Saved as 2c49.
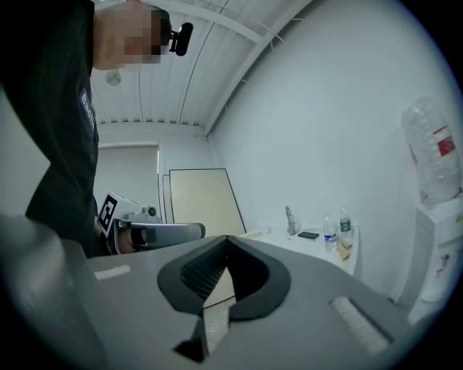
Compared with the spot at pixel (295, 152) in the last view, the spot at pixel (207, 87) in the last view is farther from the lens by 567 millimeters.
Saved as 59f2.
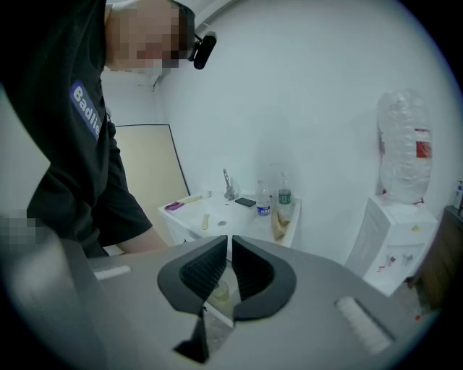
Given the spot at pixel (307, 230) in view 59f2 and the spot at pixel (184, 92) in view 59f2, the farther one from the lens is the spot at pixel (184, 92) in view 59f2.
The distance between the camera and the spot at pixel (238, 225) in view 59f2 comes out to 674 millimeters.
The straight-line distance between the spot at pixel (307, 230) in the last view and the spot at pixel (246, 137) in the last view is 758 millimeters.
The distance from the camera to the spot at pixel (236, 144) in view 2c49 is 1540 millimeters.
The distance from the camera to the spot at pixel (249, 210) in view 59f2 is 691 millimeters.
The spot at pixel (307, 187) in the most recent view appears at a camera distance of 569 millimeters.
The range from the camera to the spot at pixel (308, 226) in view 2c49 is 756 millimeters.
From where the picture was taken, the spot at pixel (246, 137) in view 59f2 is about 724 millimeters away.
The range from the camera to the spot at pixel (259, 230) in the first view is 1155 millimeters.
